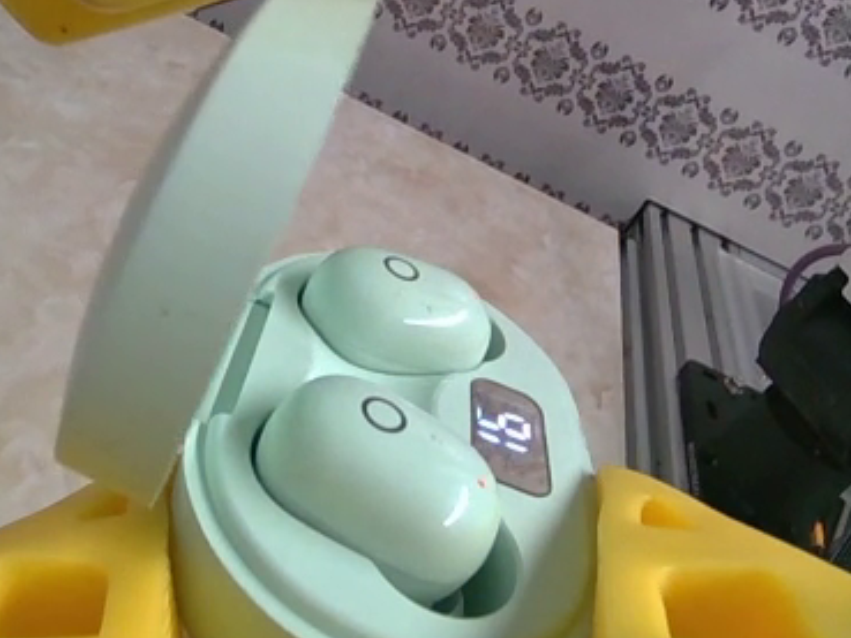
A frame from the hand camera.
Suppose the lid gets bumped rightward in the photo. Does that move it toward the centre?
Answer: Yes.
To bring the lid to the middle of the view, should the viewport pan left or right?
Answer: Left.
